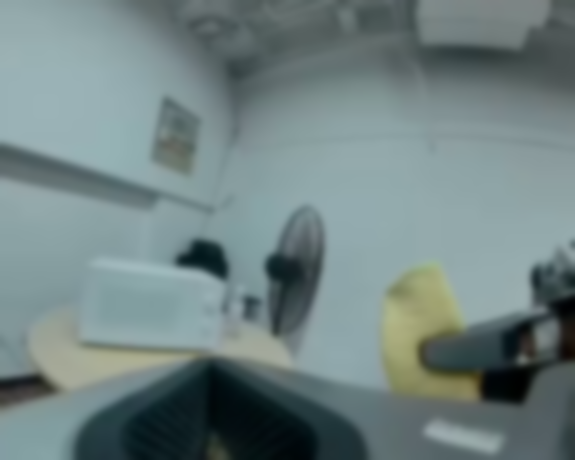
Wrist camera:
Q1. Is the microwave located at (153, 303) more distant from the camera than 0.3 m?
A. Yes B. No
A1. A. Yes

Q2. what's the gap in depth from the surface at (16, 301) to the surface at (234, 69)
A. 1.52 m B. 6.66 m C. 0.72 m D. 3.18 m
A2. A. 1.52 m

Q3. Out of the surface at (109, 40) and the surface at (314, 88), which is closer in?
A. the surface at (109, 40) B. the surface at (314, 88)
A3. A. the surface at (109, 40)

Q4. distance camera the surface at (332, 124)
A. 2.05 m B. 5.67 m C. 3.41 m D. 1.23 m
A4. A. 2.05 m

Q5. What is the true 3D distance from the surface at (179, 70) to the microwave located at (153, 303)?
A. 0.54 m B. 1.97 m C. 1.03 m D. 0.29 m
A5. B. 1.97 m

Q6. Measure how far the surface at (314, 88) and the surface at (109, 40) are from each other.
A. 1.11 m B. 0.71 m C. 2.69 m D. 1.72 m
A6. D. 1.72 m

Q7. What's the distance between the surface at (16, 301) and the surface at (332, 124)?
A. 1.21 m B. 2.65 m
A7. B. 2.65 m

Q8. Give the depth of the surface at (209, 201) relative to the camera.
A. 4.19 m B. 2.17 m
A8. B. 2.17 m

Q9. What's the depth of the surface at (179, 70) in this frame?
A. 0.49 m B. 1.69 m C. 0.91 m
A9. B. 1.69 m

